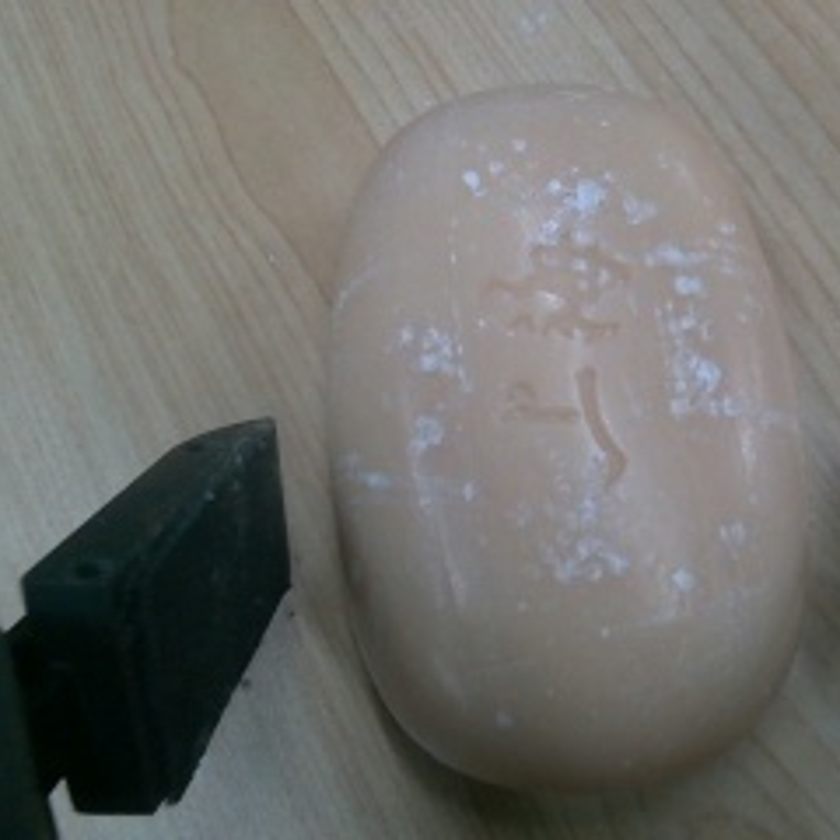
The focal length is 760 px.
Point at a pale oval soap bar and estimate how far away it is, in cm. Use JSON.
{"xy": [565, 432], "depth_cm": 8.3}
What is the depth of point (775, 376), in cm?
8.9
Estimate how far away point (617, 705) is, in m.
0.079
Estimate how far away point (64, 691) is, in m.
0.060
